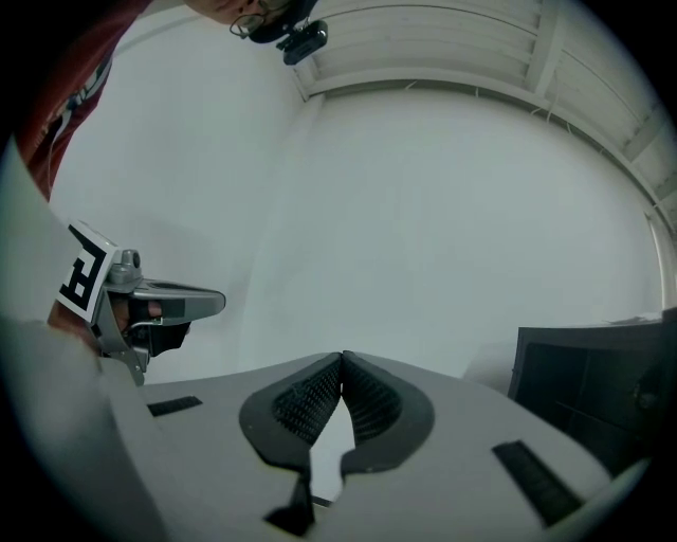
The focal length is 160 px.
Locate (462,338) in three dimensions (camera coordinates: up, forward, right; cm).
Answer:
(-26.1, 48.9, 46.5)

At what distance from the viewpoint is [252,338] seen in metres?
0.704

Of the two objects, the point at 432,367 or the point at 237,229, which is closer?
the point at 432,367

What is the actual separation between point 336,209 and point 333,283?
0.363m

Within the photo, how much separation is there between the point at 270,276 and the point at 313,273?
0.766ft

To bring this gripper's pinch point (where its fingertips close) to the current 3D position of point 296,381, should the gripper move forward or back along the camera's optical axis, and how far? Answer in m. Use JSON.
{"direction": "back", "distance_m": 0.039}

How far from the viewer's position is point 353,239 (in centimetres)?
69.5

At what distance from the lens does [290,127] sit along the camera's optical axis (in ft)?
3.354

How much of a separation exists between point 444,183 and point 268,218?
3.131 feet

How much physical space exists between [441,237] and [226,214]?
3.257ft

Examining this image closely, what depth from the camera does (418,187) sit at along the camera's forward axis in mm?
677

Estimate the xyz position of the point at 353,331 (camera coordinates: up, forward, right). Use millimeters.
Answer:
(-247, 605, 56)

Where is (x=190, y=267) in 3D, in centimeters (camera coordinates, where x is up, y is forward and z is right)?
(0.9, 51.4, -60.8)

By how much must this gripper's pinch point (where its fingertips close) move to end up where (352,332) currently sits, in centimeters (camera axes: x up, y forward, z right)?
(-19.8, 49.9, 5.8)

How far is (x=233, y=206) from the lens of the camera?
0.694 m

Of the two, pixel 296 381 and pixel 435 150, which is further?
pixel 435 150

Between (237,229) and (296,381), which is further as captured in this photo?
(237,229)

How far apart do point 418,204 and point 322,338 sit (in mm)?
724

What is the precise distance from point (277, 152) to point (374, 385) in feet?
4.344

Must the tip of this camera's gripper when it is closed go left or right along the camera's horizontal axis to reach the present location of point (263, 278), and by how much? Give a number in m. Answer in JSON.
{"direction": "left", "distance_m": 0.374}

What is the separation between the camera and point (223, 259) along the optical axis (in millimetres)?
668

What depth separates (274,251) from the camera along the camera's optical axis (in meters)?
0.779

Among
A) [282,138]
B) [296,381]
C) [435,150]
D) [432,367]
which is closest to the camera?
[296,381]

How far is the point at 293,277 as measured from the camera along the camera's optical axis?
2.368 feet

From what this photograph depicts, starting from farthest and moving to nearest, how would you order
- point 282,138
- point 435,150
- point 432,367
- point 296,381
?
1. point 282,138
2. point 435,150
3. point 432,367
4. point 296,381

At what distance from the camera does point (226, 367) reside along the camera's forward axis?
0.643 m

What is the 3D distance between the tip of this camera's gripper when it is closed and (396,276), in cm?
55.8
